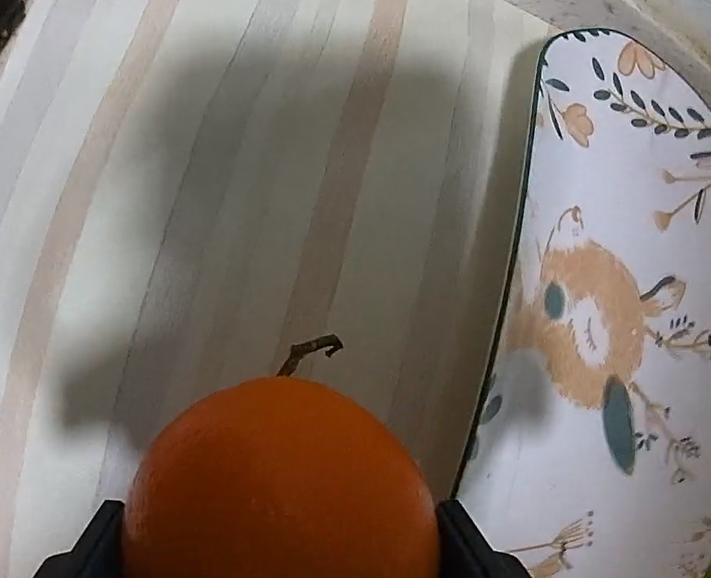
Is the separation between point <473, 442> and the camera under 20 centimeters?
Yes
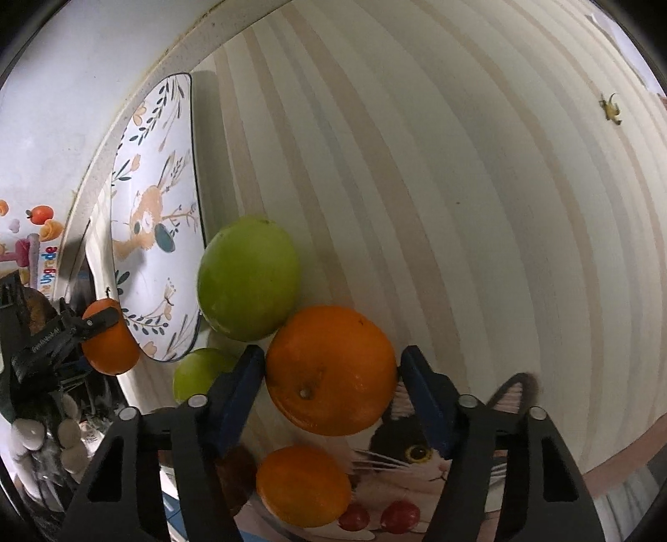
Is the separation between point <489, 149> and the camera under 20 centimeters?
Yes
